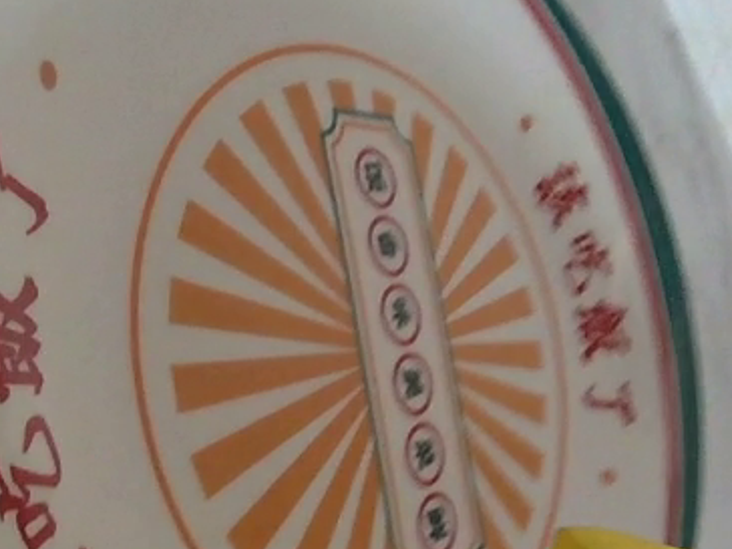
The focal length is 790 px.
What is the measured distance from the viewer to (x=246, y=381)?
0.436ft

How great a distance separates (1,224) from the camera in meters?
0.10

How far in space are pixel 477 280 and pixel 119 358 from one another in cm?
9.3

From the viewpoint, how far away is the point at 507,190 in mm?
195

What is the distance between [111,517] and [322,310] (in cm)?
5.8

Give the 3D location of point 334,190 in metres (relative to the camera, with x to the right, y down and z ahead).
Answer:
(-0.007, -0.017, 0.157)

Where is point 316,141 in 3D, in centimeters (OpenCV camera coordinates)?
(-1.0, -2.6, 15.8)

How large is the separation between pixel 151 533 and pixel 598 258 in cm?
13.7

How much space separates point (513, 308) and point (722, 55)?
0.19m

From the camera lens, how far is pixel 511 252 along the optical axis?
0.19 metres

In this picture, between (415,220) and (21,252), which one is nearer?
(21,252)

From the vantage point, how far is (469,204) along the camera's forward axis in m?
0.19

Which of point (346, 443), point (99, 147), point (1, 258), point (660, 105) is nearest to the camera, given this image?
point (1, 258)

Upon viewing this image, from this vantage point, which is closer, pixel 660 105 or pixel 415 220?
pixel 415 220

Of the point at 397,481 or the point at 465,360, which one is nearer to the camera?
the point at 397,481

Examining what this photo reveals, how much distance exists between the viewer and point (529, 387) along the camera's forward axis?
0.19m

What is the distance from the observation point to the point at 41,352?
100 millimetres

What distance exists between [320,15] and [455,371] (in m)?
0.08

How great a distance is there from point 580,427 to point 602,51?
145 millimetres

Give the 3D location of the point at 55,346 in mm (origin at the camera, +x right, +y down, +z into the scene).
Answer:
(-42, 10, 103)

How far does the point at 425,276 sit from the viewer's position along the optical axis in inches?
6.69

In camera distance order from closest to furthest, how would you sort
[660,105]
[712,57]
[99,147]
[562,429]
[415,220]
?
[99,147], [415,220], [562,429], [660,105], [712,57]

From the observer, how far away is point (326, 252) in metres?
0.15
